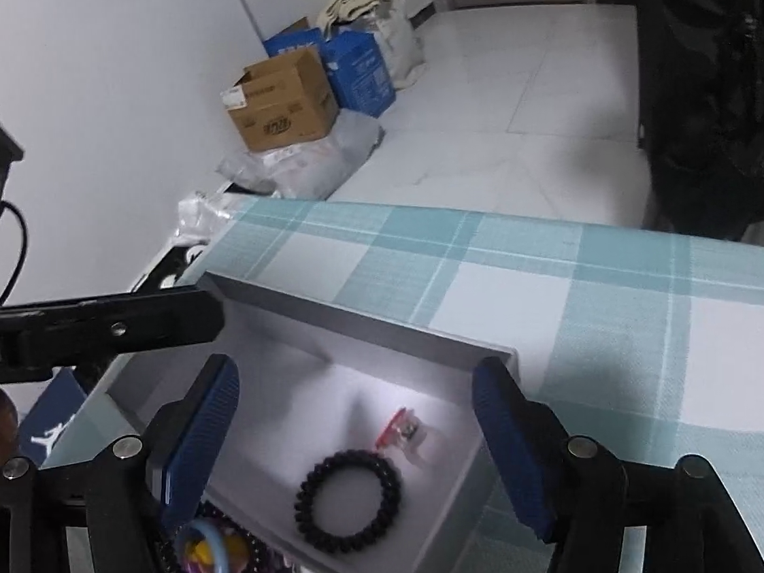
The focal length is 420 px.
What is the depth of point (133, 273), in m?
1.032
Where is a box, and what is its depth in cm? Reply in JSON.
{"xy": [284, 103], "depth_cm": 107.1}
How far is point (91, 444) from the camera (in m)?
0.240
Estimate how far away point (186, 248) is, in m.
1.102
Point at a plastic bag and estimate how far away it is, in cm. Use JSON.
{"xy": [307, 170], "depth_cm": 106.7}
